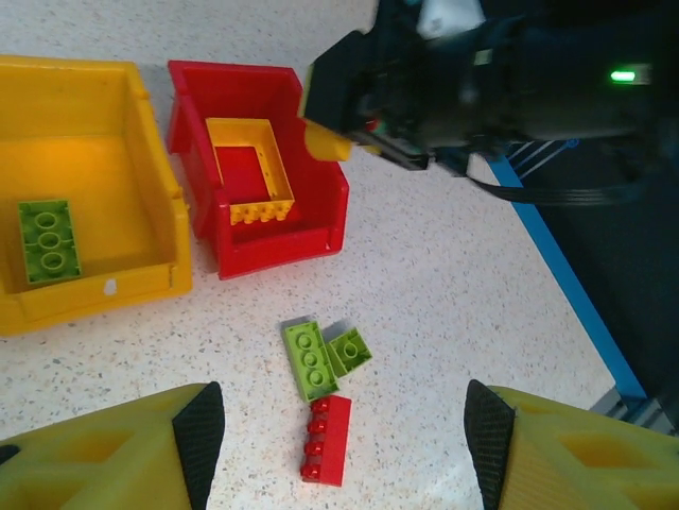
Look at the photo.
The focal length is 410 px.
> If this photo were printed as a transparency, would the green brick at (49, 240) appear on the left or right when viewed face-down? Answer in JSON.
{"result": "right"}
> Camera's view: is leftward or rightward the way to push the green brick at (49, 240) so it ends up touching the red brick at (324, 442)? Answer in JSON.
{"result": "rightward"}
